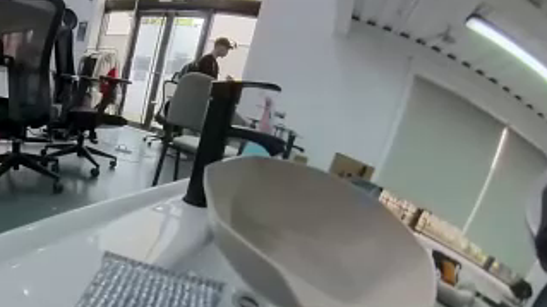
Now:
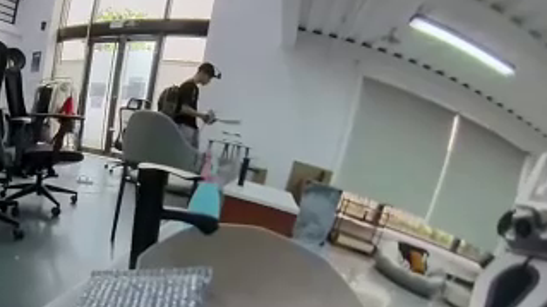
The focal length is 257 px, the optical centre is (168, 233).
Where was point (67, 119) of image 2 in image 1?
[113, 83]
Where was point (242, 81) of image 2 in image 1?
[290, 66]
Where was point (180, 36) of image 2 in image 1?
[230, 15]
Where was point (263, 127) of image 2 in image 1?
[308, 116]
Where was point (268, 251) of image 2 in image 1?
[326, 192]
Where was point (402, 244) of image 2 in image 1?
[436, 252]
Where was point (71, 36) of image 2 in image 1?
[118, 8]
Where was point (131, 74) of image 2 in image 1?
[176, 50]
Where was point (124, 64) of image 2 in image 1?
[170, 39]
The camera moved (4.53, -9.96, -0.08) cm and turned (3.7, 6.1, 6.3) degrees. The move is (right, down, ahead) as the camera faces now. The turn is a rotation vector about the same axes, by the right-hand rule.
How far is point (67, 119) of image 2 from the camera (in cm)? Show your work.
In image 1: (113, 83)
Lens distortion: too large to triangulate
Depth by eye ≈ 167.2 cm
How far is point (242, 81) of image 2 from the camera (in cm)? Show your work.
In image 1: (290, 66)
Lens distortion: too large to triangulate
Depth by eye ≈ 358.5 cm
